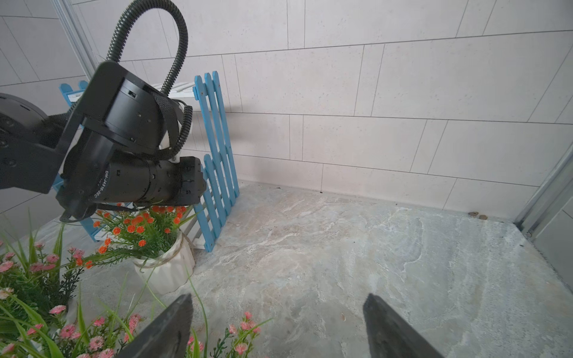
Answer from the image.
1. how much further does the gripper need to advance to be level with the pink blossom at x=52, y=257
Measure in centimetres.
~11.6 centimetres.
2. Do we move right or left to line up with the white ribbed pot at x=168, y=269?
Left.
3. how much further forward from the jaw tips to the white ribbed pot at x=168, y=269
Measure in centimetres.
~18.5 centimetres.
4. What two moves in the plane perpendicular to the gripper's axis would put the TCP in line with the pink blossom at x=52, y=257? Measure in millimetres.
273 millimetres to the left; 88 millimetres down.
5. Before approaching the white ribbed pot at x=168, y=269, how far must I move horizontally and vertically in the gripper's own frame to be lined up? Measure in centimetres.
19.0 centimetres to the left; 17.9 centimetres down.
